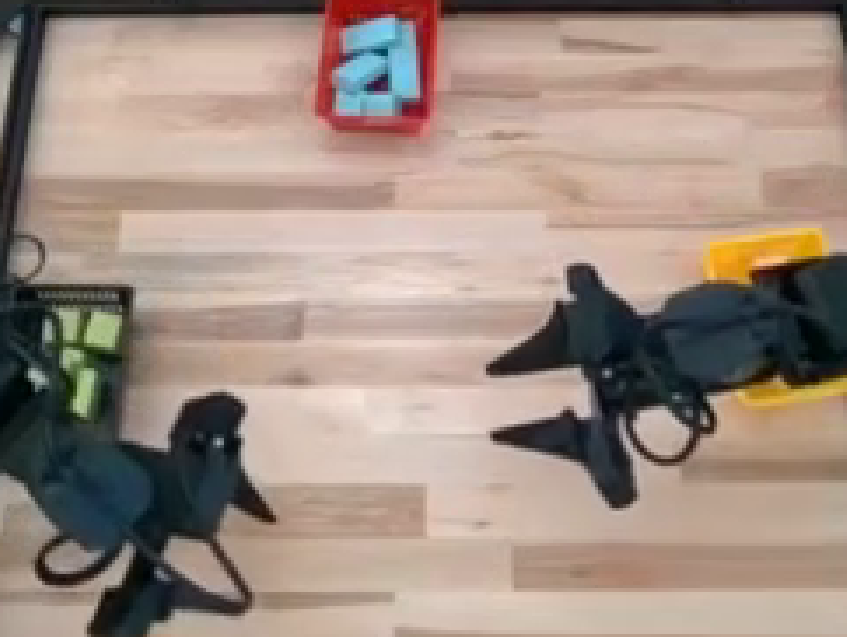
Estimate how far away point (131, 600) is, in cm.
73.6
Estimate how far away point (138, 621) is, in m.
0.730
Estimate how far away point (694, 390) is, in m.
0.783
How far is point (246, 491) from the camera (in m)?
0.833
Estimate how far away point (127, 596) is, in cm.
73.8
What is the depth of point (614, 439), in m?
0.757
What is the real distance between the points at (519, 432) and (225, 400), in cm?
21.7
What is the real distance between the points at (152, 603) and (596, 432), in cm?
31.8
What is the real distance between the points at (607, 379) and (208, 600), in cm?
32.4
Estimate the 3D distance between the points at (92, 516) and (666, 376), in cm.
38.8
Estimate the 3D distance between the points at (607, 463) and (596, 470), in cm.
0.8
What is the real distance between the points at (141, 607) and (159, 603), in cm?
1.3
